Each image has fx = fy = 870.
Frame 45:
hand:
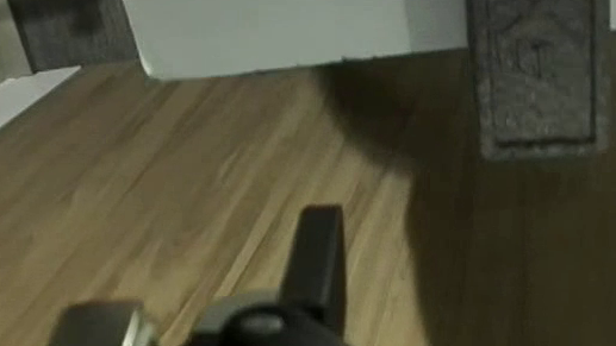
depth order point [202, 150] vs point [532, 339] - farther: Point [202, 150]
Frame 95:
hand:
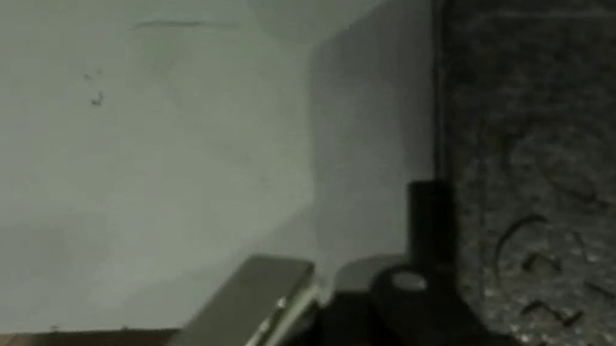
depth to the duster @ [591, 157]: 14.7 cm
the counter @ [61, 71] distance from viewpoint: 19.4 cm
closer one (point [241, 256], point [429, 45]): Point [429, 45]
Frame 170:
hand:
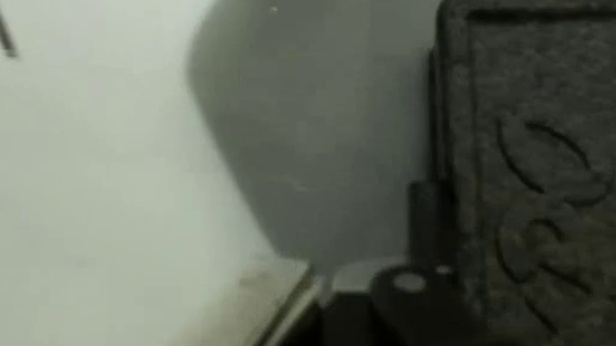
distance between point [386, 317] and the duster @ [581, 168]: 6.0 cm
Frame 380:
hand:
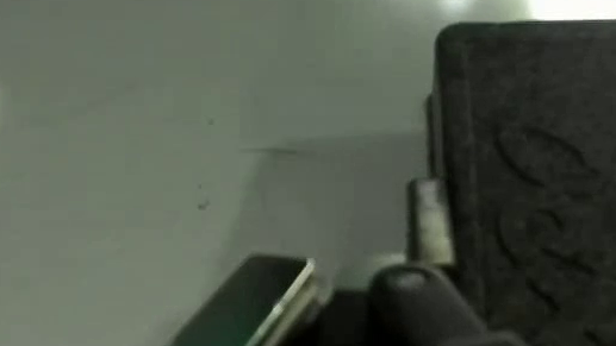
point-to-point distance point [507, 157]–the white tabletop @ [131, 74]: 13.0 cm
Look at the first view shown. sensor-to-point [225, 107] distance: 120.6 cm
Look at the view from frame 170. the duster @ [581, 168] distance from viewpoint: 15.5 cm
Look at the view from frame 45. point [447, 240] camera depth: 75.2 cm
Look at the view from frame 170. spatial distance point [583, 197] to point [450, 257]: 3.3 cm
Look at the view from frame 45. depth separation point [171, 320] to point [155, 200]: 23.0 cm
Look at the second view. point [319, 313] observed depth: 12.2 cm
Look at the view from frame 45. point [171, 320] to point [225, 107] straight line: 51.1 cm
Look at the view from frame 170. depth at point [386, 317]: 11.5 cm
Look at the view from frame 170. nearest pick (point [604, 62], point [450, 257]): Point [450, 257]
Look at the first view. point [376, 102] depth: 110.3 cm
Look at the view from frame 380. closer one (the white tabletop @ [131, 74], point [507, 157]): Point [507, 157]
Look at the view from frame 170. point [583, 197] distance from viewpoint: 15.3 cm
